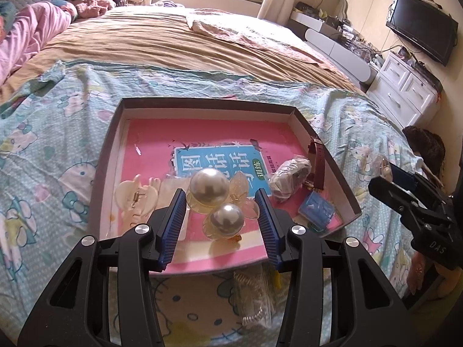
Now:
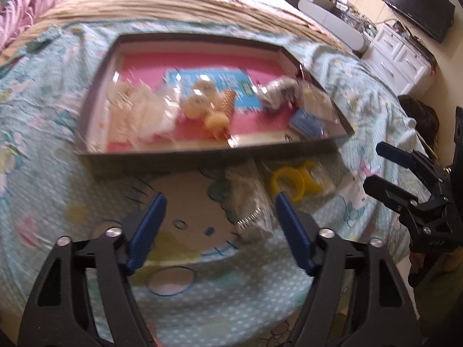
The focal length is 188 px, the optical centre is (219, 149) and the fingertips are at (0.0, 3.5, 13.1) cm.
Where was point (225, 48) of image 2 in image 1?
[235, 113]
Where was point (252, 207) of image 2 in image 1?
[256, 308]
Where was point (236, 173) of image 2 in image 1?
[243, 276]
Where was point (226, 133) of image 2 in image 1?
[236, 233]
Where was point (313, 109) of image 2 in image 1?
[324, 192]
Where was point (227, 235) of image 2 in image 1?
[233, 324]
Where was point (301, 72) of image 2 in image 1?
[315, 146]
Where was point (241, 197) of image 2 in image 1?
[247, 298]
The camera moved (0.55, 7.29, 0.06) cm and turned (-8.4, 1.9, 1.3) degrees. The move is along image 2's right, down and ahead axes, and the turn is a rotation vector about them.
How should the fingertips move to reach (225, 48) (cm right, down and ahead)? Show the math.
Match in image 1: (235, 113)
Lens distortion: too large to triangulate
Estimated depth ≈ 29.4 cm
Right of the camera ≈ 1.1 cm
Down from the camera ≈ -17.6 cm
From the fingertips = (right, down, depth) − fingertips = (1.1, -17.6, 29.4) − (0.0, 3.5, 13.1) = (1.1, -21.1, 16.3) cm
Between the fingers? no
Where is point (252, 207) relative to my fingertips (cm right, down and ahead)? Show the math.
Match in image 1: (256, 308)
Lens distortion: too large to triangulate
Estimated depth ≈ 13.4 cm
Right of the camera ≈ 2.5 cm
Down from the camera ≈ 4.4 cm
From the fingertips = (right, down, depth) − fingertips = (2.5, 4.4, 13.4) − (0.0, 3.5, 13.1) = (2.5, 0.9, 0.3) cm
Between the fingers? maybe
